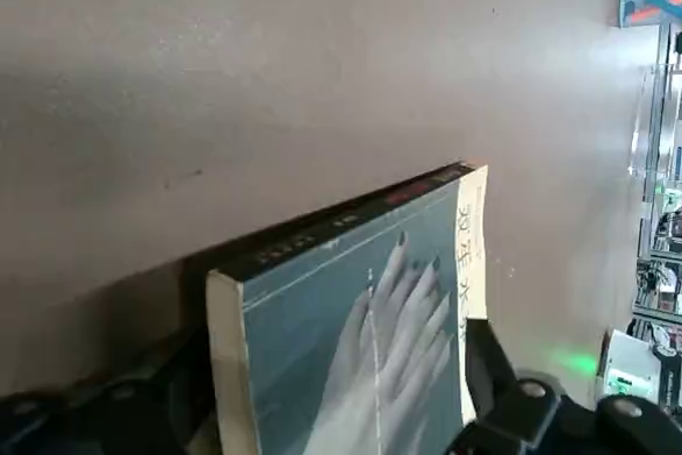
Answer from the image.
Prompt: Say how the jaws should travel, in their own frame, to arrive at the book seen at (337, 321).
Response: Left: 4 millimeters, up: 3 millimeters, back: 0 millimeters

